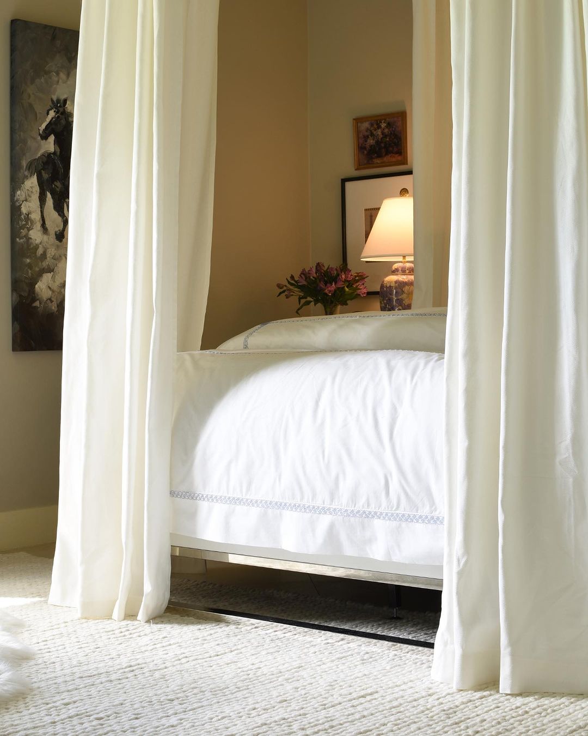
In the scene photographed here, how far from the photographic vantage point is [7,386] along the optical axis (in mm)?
3645

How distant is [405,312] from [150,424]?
91 cm

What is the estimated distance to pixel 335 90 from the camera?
4.94 metres

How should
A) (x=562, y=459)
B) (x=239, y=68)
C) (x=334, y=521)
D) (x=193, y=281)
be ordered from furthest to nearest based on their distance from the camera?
(x=239, y=68) → (x=193, y=281) → (x=334, y=521) → (x=562, y=459)

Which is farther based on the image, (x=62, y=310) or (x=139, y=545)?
(x=62, y=310)

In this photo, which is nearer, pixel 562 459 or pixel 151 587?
pixel 562 459

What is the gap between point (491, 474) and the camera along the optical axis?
192 cm

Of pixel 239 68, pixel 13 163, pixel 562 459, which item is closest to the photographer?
pixel 562 459

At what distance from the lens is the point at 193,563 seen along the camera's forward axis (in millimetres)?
3098

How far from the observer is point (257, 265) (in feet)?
15.5

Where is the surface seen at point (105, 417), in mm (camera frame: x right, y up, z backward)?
(-548, -145, -2584)

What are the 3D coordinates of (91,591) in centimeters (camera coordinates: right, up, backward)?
(-58, -63, -253)

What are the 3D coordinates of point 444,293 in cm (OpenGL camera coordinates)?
(61, 30, -357)

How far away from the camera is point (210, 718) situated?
1.73 metres

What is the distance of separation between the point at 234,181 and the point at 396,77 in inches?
40.2

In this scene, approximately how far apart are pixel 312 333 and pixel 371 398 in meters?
0.65

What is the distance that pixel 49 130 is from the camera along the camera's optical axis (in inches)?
147

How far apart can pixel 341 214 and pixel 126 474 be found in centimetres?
279

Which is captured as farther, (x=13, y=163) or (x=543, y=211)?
(x=13, y=163)

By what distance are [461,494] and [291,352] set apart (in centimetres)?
90

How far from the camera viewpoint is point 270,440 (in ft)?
7.88

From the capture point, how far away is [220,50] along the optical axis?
4500mm

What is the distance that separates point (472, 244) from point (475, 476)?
1.63 ft
